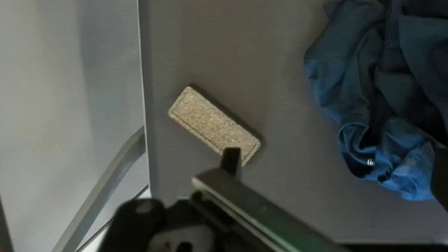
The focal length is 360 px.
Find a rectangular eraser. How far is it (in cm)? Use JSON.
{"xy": [215, 124], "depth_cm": 48.8}
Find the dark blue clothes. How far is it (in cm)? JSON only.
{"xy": [410, 64], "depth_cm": 41.7}
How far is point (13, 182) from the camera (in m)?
0.508
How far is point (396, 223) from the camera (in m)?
0.521
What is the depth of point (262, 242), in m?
0.085
